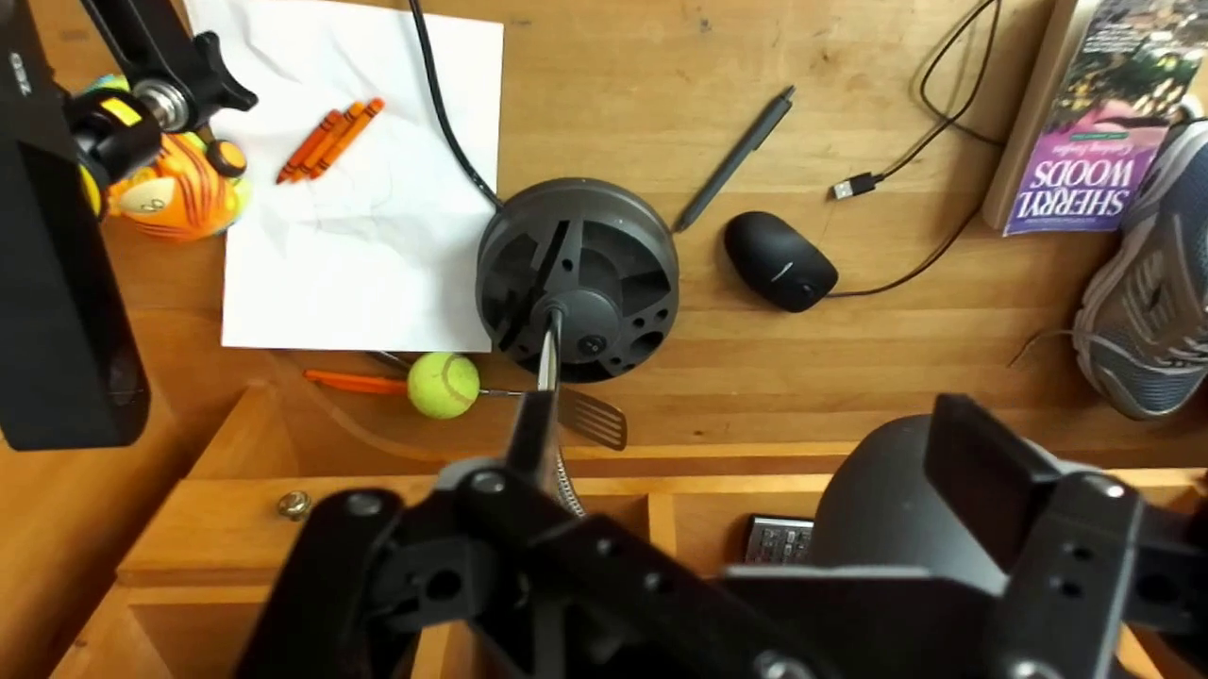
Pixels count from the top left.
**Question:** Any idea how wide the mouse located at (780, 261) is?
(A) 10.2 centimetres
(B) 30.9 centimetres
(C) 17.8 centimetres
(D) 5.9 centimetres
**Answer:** (D)

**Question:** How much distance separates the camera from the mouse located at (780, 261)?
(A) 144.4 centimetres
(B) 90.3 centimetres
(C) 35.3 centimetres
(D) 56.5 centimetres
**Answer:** (D)

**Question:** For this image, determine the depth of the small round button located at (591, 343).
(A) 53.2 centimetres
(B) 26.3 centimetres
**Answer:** (A)

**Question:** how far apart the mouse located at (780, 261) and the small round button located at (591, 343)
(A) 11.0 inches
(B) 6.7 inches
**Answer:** (B)

